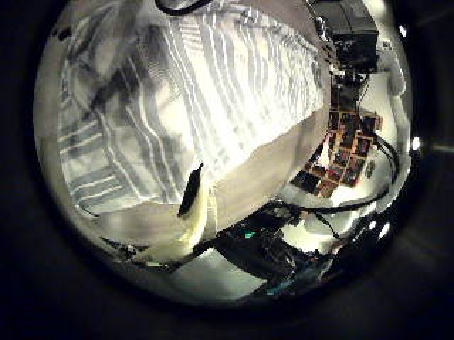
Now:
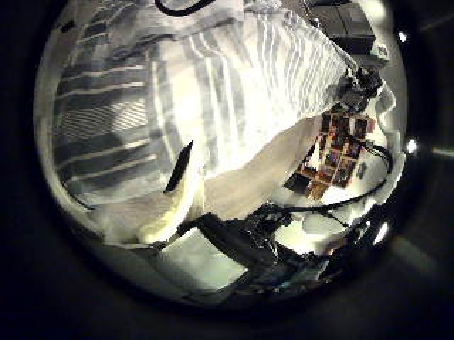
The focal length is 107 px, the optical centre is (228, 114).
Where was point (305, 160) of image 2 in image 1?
[313, 159]
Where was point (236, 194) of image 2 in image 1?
[246, 188]
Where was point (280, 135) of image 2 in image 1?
[285, 134]
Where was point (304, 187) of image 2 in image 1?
[313, 186]
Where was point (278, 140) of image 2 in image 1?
[284, 139]
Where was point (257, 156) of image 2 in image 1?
[265, 153]
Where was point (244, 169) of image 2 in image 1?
[253, 164]
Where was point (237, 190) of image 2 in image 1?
[247, 184]
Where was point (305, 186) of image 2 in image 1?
[314, 185]
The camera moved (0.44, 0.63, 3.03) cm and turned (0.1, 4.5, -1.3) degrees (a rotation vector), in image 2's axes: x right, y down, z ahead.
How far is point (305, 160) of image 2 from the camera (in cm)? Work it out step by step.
In image 1: (313, 159)
Lens distortion: too large to triangulate
Depth ≈ 131.2 cm
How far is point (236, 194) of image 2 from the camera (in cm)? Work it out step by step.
In image 1: (246, 188)
Lens distortion: too large to triangulate
Depth ≈ 18.3 cm
